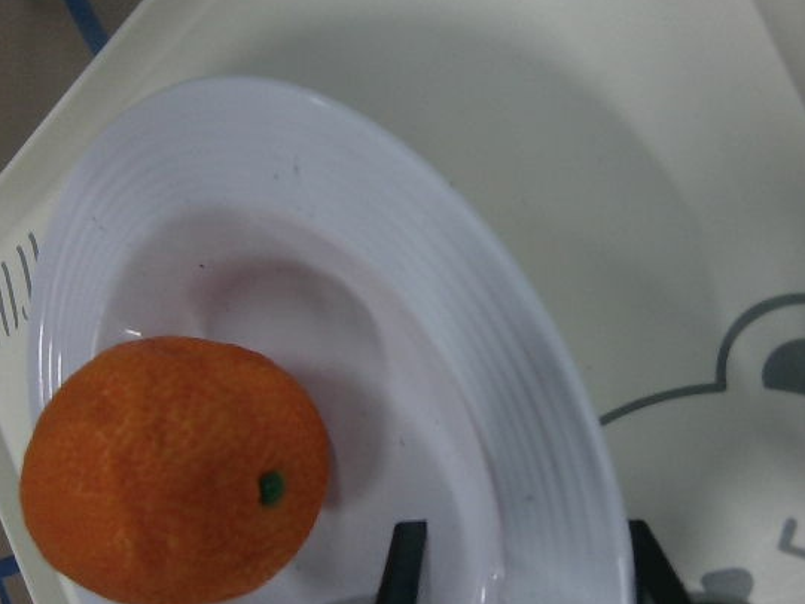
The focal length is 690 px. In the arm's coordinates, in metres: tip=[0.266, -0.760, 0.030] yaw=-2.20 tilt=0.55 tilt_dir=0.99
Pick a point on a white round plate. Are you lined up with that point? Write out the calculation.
White round plate: at (241, 211)
Spot straight below the gripper: (519, 566)
Offset right in the image ≈ -0.071 m
Offset up in the image ≈ 0.083 m
Image right, in the arm's axes = (cos(yaw), sin(yaw)) = (cos(-2.20), sin(-2.20)) = (-0.589, -0.808)
Image up, in the arm's axes = (-sin(yaw), cos(yaw)) = (0.808, -0.589)
Move = offset right · image right + offset up · image up = -0.071 · (-0.589, -0.808) + 0.083 · (0.808, -0.589) = (0.109, 0.008) m
Goal = tip + move = (0.266, -0.760) + (0.109, 0.008) = (0.375, -0.752) m
Length of the move = √(0.109² + 0.008²) = 0.109 m
Lined up (within 0.02 m)? 0.109 ≥ 0.02, so no
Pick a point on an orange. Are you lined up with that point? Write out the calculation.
Orange: at (174, 476)
Spot straight below the gripper: (519, 566)
Offset right in the image ≈ -0.068 m
Offset up in the image ≈ 0.022 m
Image right, in the arm's axes = (cos(yaw), sin(yaw)) = (cos(-2.20), sin(-2.20)) = (-0.589, -0.808)
Image up, in the arm's axes = (-sin(yaw), cos(yaw)) = (0.808, -0.589)
Move = offset right · image right + offset up · image up = -0.068 · (-0.589, -0.808) + 0.022 · (0.808, -0.589) = (0.058, 0.042) m
Goal = tip + move = (0.266, -0.760) + (0.058, 0.042) = (0.324, -0.718) m
Length of the move = √(0.058² + 0.042²) = 0.072 m
Lined up (within 0.02 m)? 0.072 ≥ 0.02, so no
